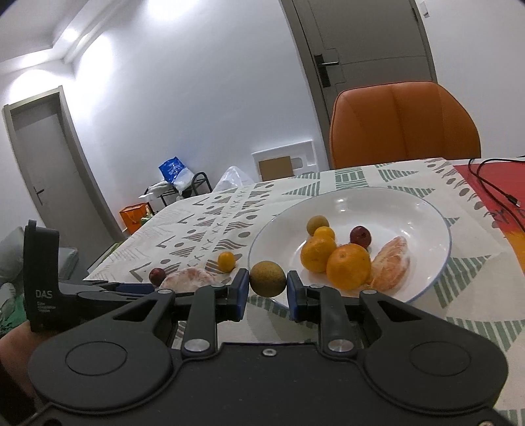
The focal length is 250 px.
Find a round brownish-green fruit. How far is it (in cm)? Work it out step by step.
Pixel: (267, 279)
Edge pixels: (267, 260), (268, 297)
Size in pixels = sqrt((268 - 267)**2 + (297 - 260)**2) = 37 px
True size ~ 2.0 cm
Distance = focal length * true size / size in pixels = 250 * 2.0 / 37 = 13.5 cm
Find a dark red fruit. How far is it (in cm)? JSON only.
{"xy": [360, 236], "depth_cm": 24.8}
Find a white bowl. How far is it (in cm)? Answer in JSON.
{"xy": [426, 209], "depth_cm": 22.7}
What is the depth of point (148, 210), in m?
2.137
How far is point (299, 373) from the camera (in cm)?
4.7
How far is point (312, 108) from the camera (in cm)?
153.0
